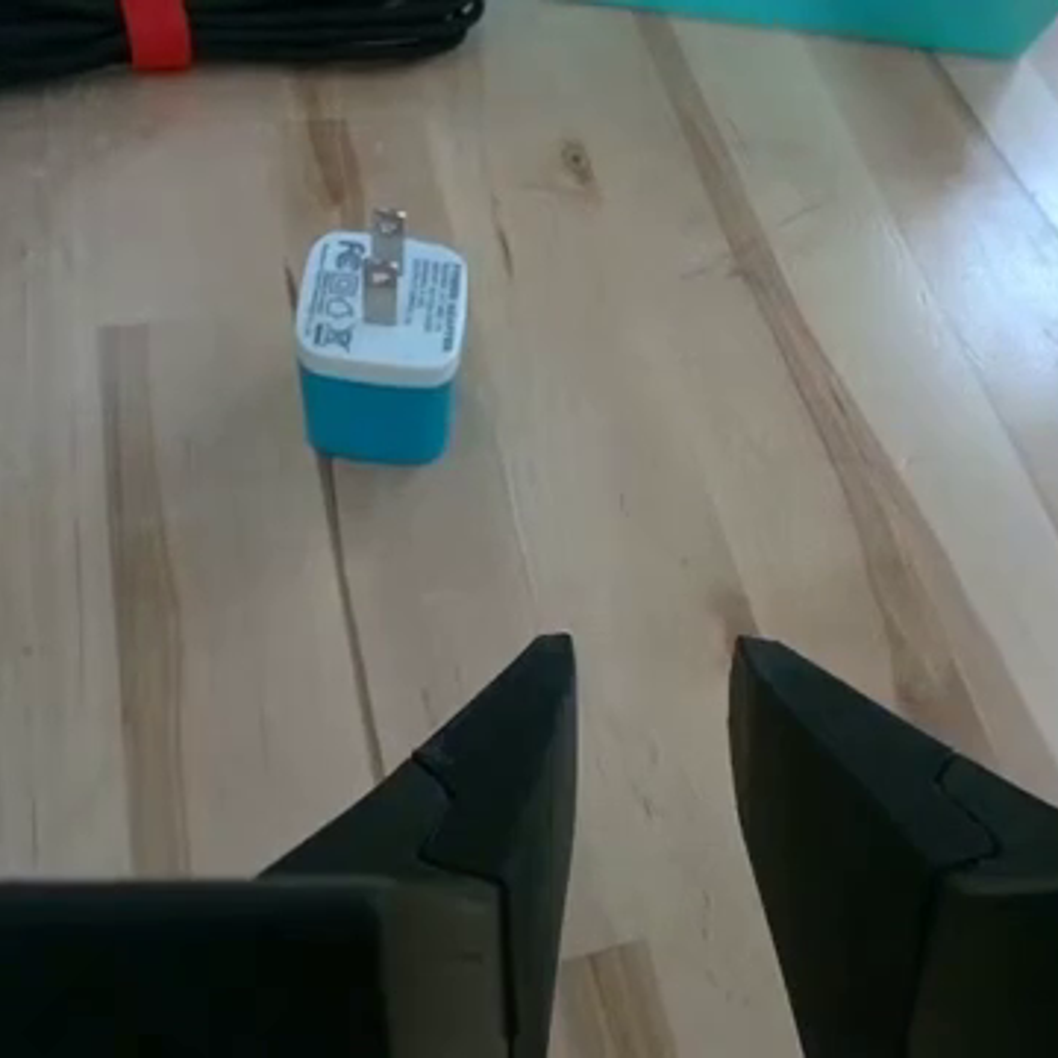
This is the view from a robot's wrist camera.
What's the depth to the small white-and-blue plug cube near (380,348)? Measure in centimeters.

18.5 centimeters.

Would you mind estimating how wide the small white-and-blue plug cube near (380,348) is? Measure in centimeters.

3.1 centimeters.

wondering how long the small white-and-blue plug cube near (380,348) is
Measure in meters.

0.053 meters.

